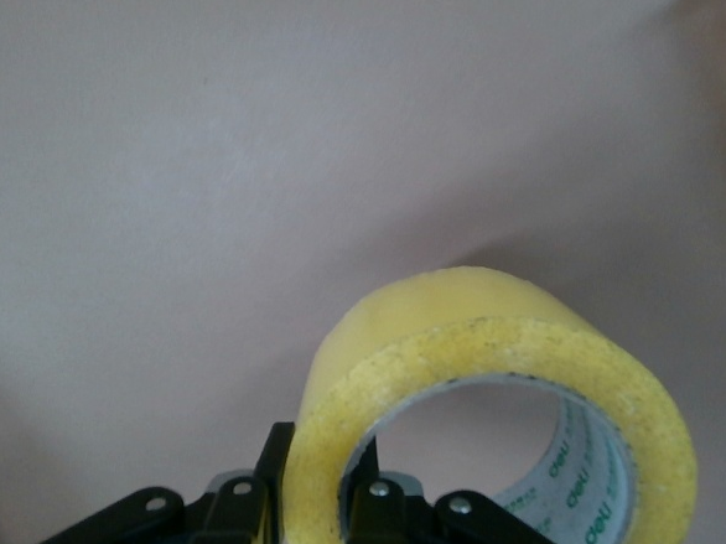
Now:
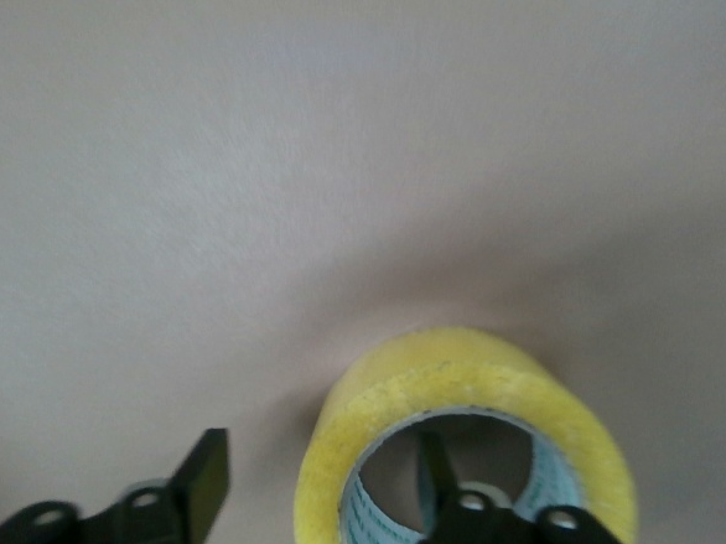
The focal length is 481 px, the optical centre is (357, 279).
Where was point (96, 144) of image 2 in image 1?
[110, 237]
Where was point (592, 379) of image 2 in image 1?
[467, 399]
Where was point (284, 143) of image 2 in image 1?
[244, 237]
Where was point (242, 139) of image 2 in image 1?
[214, 234]
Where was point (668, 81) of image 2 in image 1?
[512, 193]
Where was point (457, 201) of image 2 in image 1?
[368, 277]
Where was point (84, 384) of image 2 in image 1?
[113, 404]
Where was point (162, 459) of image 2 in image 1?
[170, 454]
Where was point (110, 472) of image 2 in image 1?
[134, 463]
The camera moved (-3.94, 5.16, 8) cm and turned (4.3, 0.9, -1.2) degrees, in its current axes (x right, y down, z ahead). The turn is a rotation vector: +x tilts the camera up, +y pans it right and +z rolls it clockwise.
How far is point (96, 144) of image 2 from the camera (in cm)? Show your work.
Match in image 1: (110, 237)
Lens distortion: small
Without the rotation = (110, 237) rotated by (-4.3, -0.9, 1.2) degrees = (102, 268)
Parallax in y = 268 - 144 = 124 px
Pixels from centre = 268 - 279 = -11 px
Depth = (focal length · move down - pixels from centre · move ahead) / parallax = (481 · 5.16 - (-11) · 8) / 124 = (2481.96 - (-88)) / 124 = 2569.96 / 124 = 20.7 cm
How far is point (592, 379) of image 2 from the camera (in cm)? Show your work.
Match in image 1: (467, 399)
Lens distortion: small
Without the rotation = (467, 399) rotated by (-4.3, -0.9, 1.2) degrees = (458, 440)
Parallax in x = 458 - 592 = -134 px
Pixels from centre = 458 - 357 = 101 px
Depth = (focal length · move right - pixels from centre · move ahead) / parallax = (481 · (-3.94) - 101 · 8) / (-134) = (-1895.14 - 808) / (-134) = -2703.14 / (-134) = 20.2 cm
